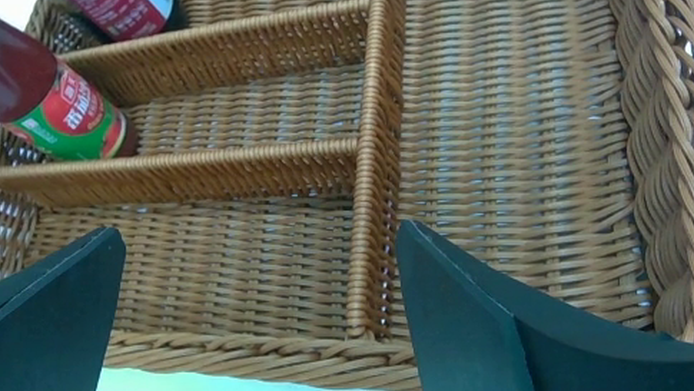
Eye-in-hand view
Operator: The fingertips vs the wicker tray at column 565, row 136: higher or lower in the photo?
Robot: lower
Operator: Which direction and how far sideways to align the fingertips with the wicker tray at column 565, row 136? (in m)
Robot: 0.144 m right
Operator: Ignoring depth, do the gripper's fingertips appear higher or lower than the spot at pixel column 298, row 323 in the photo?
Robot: higher
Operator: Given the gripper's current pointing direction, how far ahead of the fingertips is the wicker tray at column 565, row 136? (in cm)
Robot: around 10.1 cm
